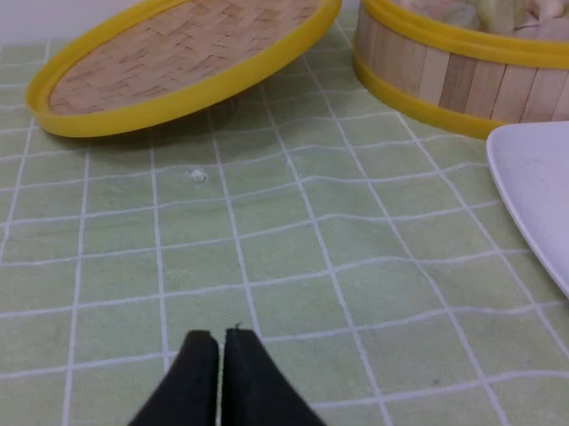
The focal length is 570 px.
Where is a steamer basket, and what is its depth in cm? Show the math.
Pixel: (474, 81)
Opposite edges: (470, 135), (491, 34)
Size in the image = sqrt((491 - 470)^2 + (135 - 34)^2) = 103 px
True size ≈ 7.1 cm
Depth = focal length * true size / size in the image = 570 * 7.1 / 103 = 39.3 cm
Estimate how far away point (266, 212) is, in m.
0.36
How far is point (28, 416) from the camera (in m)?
0.27
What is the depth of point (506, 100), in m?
0.39
